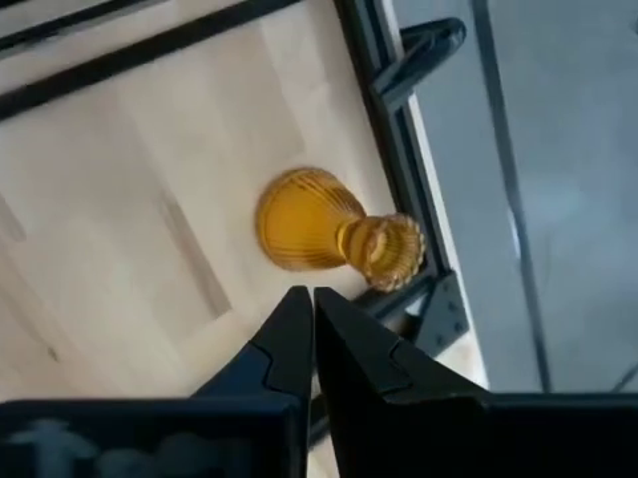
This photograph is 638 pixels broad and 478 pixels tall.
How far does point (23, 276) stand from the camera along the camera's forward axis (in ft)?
0.672

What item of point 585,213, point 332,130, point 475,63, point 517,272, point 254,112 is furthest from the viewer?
point 585,213

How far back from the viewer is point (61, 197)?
207 millimetres

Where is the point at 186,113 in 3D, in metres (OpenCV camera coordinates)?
(-0.073, -0.069, 0.231)

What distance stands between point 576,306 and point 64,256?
2.337m

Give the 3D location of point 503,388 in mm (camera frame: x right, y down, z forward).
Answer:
(795, 651, 1959)

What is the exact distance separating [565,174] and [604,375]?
1225 millimetres

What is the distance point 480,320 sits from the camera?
177.6 cm

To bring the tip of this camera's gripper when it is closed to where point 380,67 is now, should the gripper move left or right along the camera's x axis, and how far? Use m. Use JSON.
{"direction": "right", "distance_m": 0.037}

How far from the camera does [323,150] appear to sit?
0.281 meters

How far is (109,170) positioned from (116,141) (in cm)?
1.6

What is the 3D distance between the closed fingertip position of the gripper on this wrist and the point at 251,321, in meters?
0.180

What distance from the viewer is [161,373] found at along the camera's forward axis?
0.255m

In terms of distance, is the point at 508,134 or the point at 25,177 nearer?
the point at 25,177

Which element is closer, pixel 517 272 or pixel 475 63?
pixel 475 63

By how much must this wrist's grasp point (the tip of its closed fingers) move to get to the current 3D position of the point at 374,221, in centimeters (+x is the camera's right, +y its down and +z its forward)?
(2.6, -2.7, 10.9)

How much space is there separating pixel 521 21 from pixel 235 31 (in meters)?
1.630

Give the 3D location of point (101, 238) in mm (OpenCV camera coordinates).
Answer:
(-116, 0, 221)

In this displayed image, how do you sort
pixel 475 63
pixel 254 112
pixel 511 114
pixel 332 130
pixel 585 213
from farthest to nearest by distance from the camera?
pixel 585 213 > pixel 511 114 > pixel 475 63 > pixel 332 130 > pixel 254 112

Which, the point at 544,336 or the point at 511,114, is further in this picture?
the point at 544,336

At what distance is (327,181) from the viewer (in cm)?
27.2

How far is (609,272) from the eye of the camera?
2.203 meters

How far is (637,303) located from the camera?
2414 mm

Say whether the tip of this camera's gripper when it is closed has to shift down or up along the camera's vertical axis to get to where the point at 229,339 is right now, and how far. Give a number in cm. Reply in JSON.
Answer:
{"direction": "down", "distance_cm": 4.7}

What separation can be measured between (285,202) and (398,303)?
0.118 meters

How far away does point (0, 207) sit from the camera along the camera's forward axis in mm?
194

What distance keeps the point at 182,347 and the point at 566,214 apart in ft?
6.608
